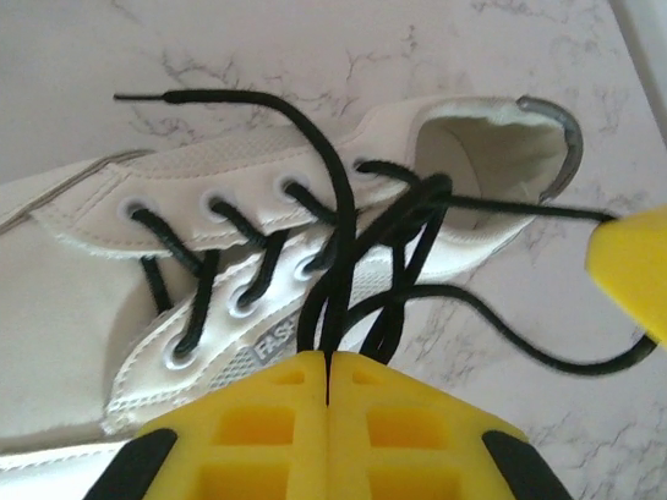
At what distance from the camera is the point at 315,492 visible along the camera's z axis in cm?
5.4

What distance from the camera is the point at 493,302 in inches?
10.49

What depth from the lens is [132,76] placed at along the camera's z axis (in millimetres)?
171

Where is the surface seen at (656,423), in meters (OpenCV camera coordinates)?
(0.231, 0.124, 0.350)

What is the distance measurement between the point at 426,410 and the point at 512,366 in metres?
0.219

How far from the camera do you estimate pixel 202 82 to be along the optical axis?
186 mm

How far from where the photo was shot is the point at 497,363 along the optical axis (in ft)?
0.858

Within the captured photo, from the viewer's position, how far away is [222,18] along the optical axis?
0.638 ft

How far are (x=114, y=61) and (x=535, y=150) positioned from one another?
156 mm

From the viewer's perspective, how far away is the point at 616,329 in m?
0.338

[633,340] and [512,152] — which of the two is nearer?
[512,152]

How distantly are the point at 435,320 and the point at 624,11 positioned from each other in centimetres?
41.0

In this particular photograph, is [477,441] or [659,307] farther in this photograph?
[659,307]

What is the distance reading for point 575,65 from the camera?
1.185ft

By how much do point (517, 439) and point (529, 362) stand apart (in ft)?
0.770

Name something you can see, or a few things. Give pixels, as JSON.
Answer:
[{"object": "shoe", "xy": [55, 306]}]

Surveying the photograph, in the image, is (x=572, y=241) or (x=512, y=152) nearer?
(x=512, y=152)

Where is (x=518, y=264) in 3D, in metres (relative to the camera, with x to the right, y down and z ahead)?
(0.109, 0.008, 0.285)
